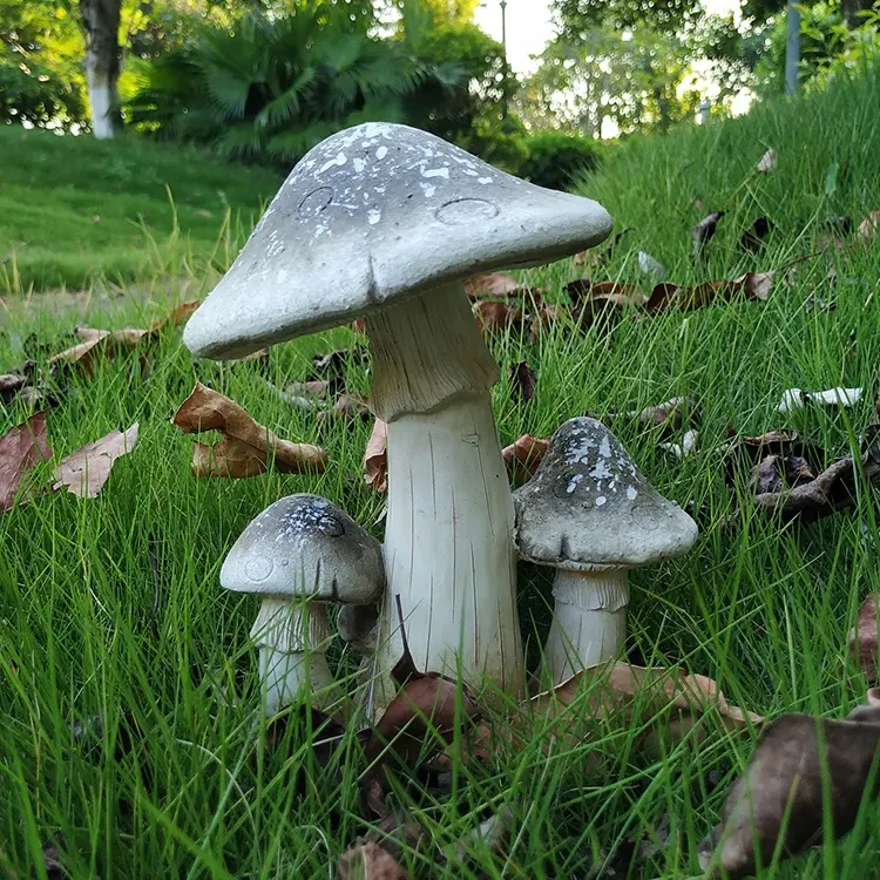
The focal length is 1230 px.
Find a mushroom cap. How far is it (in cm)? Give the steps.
Pixel: (380, 235)
Opposite edges: (190, 319), (595, 203)
Span in pixels = sqrt((595 - 190)^2 + (319 - 203)^2) = 421 px
True span ≈ 18.3 cm
Distance from the camera = focal length * true span / span in pixels = 1230 * 18.3 / 421 = 53.5 cm
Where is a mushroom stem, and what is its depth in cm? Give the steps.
Pixel: (444, 498)
Opposite edges: (430, 290), (468, 684)
Span in pixels = sqrt((468 - 430)^2 + (684 - 290)^2) = 396 px
True span ≈ 19.9 cm
Distance from the camera = focal length * true span / span in pixels = 1230 * 19.9 / 396 = 61.8 cm
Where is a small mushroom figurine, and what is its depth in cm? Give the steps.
Pixel: (594, 539)
Opposite edges: (587, 665), (598, 421)
Span in pixels = sqrt((598 - 587)^2 + (665 - 421)^2) = 244 px
True span ≈ 12.2 cm
Distance from the camera = focal length * true span / span in pixels = 1230 * 12.2 / 244 = 61.5 cm
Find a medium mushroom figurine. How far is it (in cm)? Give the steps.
Pixel: (424, 358)
Opposite edges: (367, 123), (475, 686)
Span in pixels = sqrt((475 - 367)^2 + (686 - 123)^2) = 573 px
True span ≈ 26.7 cm
Distance from the camera = focal length * true span / span in pixels = 1230 * 26.7 / 573 = 57.3 cm
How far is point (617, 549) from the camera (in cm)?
59.3
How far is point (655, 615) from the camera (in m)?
0.652
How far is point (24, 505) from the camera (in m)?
0.722
